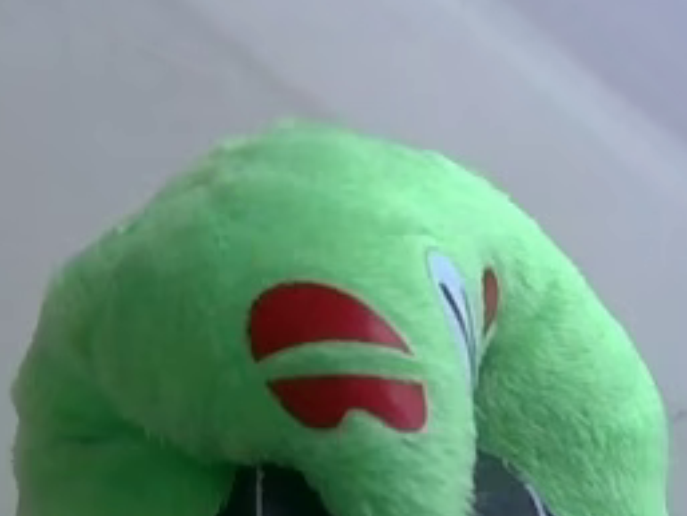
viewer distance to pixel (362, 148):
104 millimeters
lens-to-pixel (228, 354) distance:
80 millimeters
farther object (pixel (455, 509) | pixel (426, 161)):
Pixel (426, 161)
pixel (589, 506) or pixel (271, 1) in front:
Pixel (589, 506)
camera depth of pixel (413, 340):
78 millimeters
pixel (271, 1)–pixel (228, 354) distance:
147 millimeters
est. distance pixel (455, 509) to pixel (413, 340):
13 millimeters
